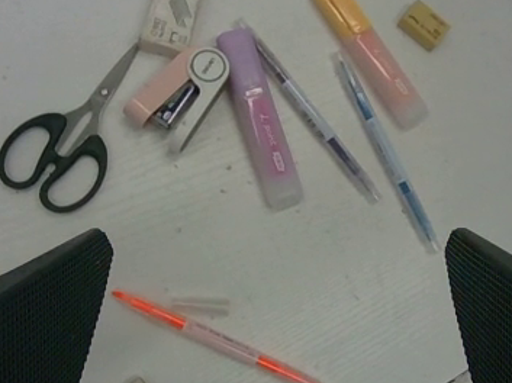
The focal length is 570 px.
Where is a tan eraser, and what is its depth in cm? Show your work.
Pixel: (422, 23)
Edge pixels: (405, 10), (442, 40)
Apparent size = √((442 − 405)² + (40 − 10)²) = 48 px
True size ≈ 3.5 cm
Distance from the camera = focal length × true size ÷ apparent size = 570 × 3.5 ÷ 48 = 41.6 cm
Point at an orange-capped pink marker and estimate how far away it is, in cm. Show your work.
Pixel: (370, 54)
Edge pixels: (354, 64), (384, 43)
Apparent size = √((384 − 354)² + (64 − 43)²) = 37 px
True size ≈ 2.5 cm
Distance from the camera = focal length × true size ÷ apparent size = 570 × 2.5 ÷ 37 = 38.5 cm
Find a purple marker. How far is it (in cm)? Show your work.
Pixel: (260, 119)
Edge pixels: (230, 29), (286, 206)
Apparent size = √((286 − 230)² + (206 − 29)²) = 186 px
True size ≈ 11.9 cm
Distance from the camera = focal length × true size ÷ apparent size = 570 × 11.9 ÷ 186 = 36.5 cm
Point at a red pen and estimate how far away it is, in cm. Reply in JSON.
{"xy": [221, 341], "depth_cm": 33.4}
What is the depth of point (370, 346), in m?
0.363
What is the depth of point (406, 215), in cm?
38.8
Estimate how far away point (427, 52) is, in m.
0.419
